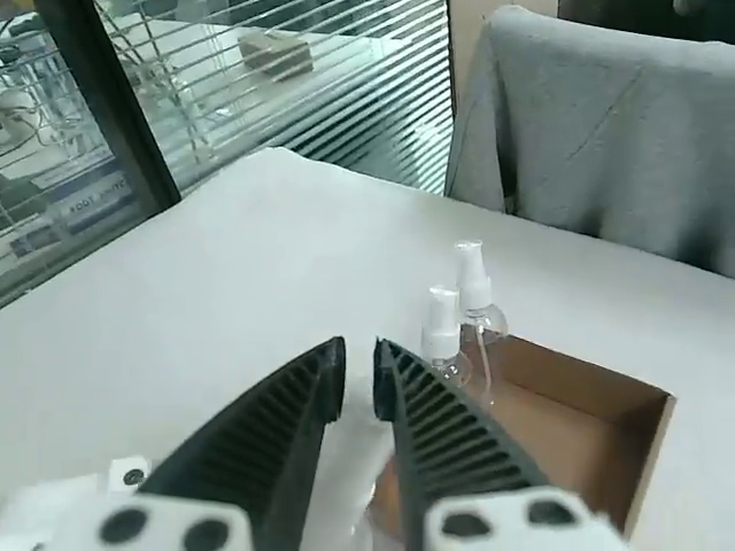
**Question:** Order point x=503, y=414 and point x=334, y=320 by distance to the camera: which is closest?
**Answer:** Point x=503, y=414

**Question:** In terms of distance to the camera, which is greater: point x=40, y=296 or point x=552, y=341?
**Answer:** Point x=40, y=296

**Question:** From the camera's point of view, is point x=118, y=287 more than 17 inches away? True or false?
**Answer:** True

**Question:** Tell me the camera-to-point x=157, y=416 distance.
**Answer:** About 16.4 inches

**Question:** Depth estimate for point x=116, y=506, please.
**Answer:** About 2.9 inches

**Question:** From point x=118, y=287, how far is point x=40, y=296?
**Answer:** About 3.3 inches

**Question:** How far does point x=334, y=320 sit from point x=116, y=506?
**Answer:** About 15.8 inches

